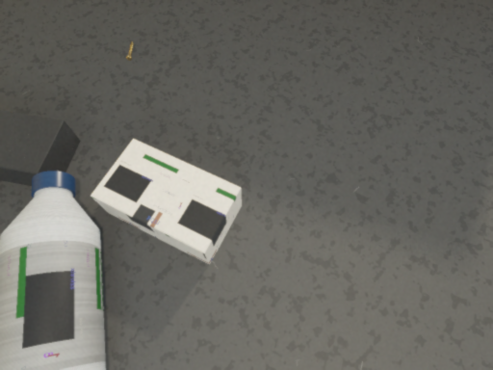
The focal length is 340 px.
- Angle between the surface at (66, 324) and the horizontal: 42°
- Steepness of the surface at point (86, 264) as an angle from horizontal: 66°
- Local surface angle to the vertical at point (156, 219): 90°
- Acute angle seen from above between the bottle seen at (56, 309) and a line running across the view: 78°
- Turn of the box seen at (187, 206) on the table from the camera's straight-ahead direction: 63°
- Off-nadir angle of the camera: 25°
